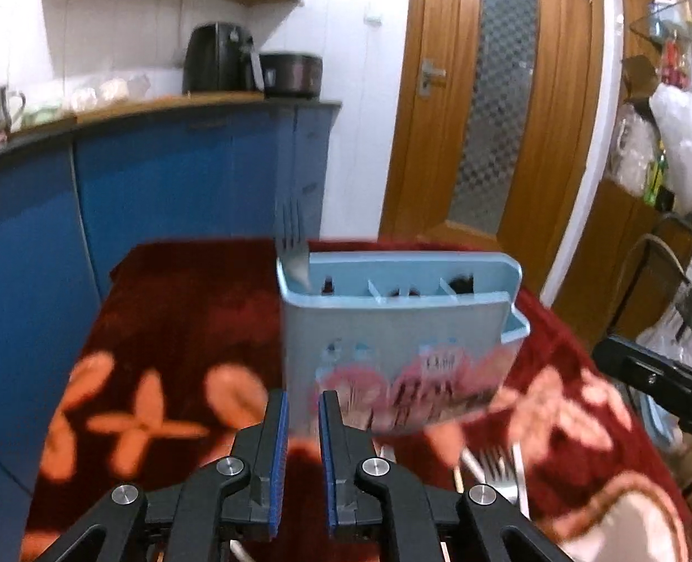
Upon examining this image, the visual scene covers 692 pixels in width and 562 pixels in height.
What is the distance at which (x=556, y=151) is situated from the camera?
1208 millimetres

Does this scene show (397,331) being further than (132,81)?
No

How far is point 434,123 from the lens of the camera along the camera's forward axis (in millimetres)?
1347

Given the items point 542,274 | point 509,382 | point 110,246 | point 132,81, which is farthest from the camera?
point 542,274

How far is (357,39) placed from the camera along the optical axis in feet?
4.101

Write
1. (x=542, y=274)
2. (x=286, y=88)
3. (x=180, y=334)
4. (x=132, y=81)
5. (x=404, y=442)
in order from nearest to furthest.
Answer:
(x=404, y=442) → (x=180, y=334) → (x=132, y=81) → (x=286, y=88) → (x=542, y=274)

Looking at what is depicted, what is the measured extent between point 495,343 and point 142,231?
680 millimetres

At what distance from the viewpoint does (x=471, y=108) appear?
1269 millimetres

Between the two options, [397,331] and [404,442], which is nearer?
[397,331]

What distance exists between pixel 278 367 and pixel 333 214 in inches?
57.73

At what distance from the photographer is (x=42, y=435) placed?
1.372 ft

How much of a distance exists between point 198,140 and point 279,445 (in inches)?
31.26

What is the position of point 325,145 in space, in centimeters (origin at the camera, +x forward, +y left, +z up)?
(148.2, 8.1, 62.1)

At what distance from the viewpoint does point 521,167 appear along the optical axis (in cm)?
130.4

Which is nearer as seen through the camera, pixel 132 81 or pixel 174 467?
pixel 174 467

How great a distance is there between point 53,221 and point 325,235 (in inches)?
55.31

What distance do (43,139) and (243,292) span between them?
40.6 cm

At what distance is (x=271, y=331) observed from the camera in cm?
31.9

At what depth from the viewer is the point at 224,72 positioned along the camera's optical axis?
0.941 meters

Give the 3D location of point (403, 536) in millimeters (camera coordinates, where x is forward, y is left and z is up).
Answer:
(52, -13, -48)

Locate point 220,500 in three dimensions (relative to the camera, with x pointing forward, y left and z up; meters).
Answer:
(0.060, 0.026, -0.047)

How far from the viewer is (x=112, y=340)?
26.8 centimetres

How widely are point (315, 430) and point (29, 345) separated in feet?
1.777
